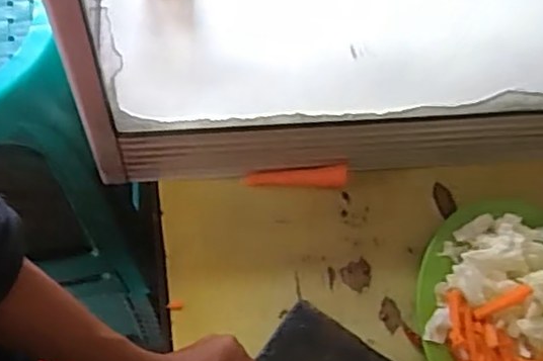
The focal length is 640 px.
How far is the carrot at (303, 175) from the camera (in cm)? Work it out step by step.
Endpoints: (247, 184), (349, 175)
True size ~ 11.4 cm
Size in the image = sqrt((349 - 247)**2 + (184 - 175)**2) = 102 px
Depth = focal length * true size / size in the image = 640 * 11.4 / 102 = 71.5 cm
